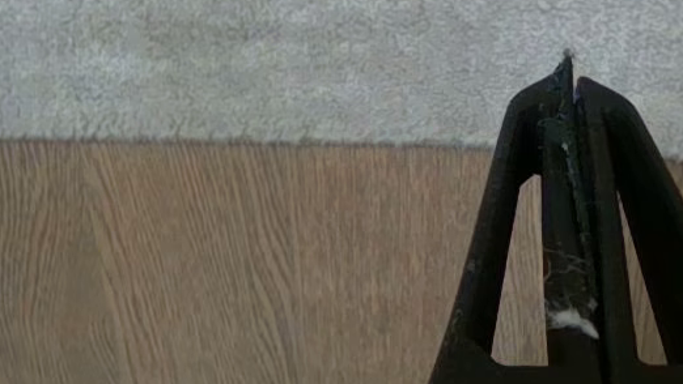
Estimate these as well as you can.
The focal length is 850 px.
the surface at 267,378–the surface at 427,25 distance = 28.1 cm
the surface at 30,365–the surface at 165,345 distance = 10.8 cm
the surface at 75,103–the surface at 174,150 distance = 6.4 cm
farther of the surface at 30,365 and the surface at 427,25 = the surface at 30,365
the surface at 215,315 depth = 59.9 cm
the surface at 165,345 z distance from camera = 62.1 cm
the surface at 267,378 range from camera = 61.4 cm
